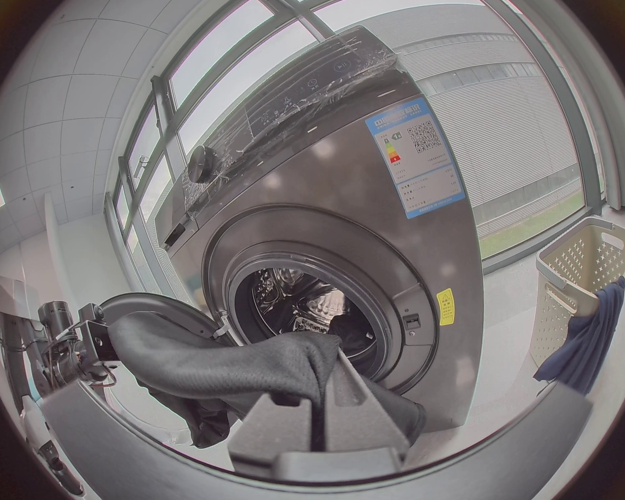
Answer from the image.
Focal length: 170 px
> Now find how far the point at (247,315) is from the point at (179,122). Measure in centimeters. A rough figure will do.
186 centimetres
> Now find how far the point at (283,116) is from the point at (250,269). Measure in centimeters. A rough figure will do.
22 centimetres
> Now find how far the point at (440,209) is from the point at (225,298). Measure in centimeters. A rough figure will do.
39 centimetres
> camera-to-point at (225,298) minus camera-to-point at (283,116), in centimeters? A rough figure will do.
18 centimetres
> Depth check: is the point at (247,315) in front of the point at (440,209) from the camera's point of view? Answer yes or no.
no
